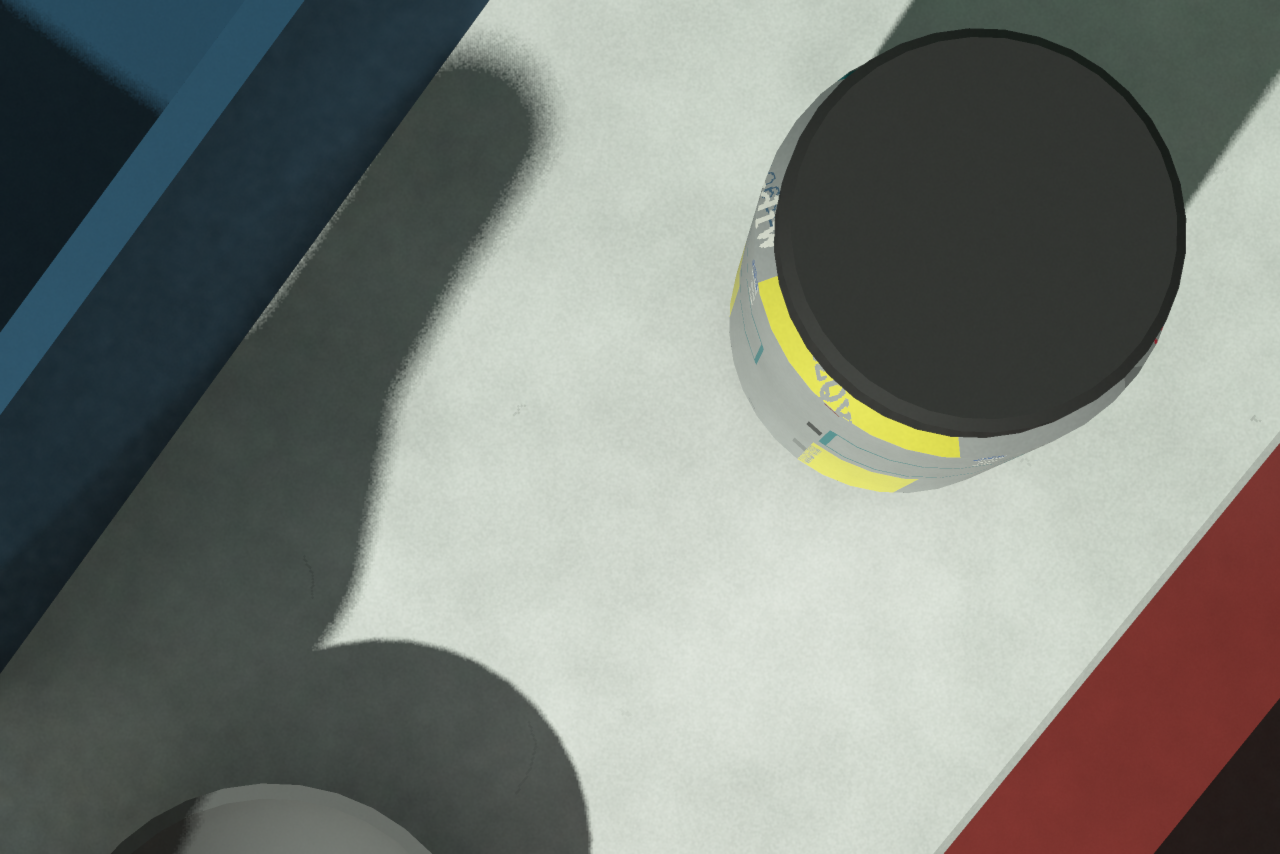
Looking through the camera, point column 139, row 849 is about 458 mm away.
Of the jar located at column 955, row 260 and point column 363, row 79, the more distant from the viewpoint is point column 363, row 79.
Straight-line distance, point column 1040, row 399 to the jar located at column 955, row 260: 27 mm.
